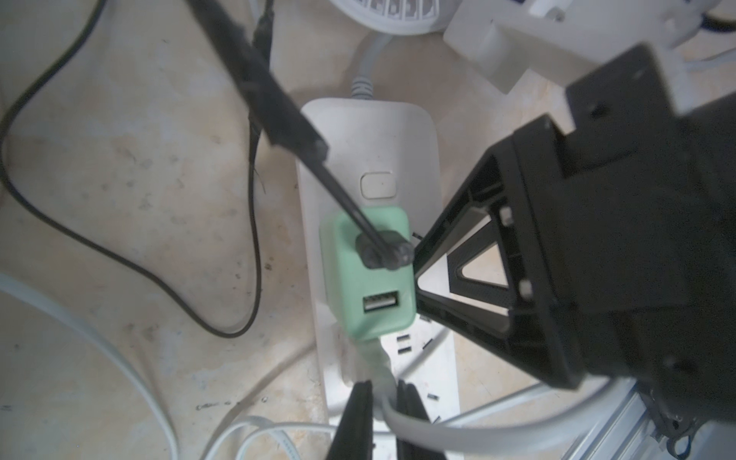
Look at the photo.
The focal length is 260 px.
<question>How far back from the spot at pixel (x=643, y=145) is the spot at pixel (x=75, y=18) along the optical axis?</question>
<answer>approximately 5.2 centimetres</answer>
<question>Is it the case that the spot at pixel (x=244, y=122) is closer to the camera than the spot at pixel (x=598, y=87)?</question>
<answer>no</answer>
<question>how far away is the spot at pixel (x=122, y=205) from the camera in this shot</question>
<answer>approximately 11.5 centimetres</answer>
